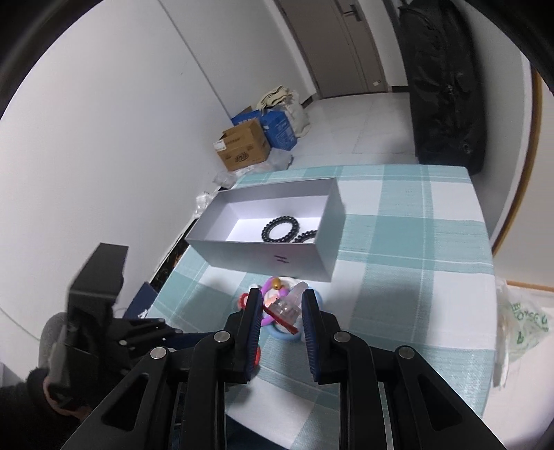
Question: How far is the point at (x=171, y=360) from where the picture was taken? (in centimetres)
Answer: 6.5

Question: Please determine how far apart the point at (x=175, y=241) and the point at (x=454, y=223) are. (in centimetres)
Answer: 121.5

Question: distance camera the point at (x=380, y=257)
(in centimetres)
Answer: 21.0

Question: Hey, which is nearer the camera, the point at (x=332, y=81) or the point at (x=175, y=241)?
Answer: point at (x=175, y=241)

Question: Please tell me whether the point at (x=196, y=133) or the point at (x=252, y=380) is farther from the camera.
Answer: point at (x=196, y=133)

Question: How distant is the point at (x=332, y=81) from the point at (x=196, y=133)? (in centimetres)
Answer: 181.4

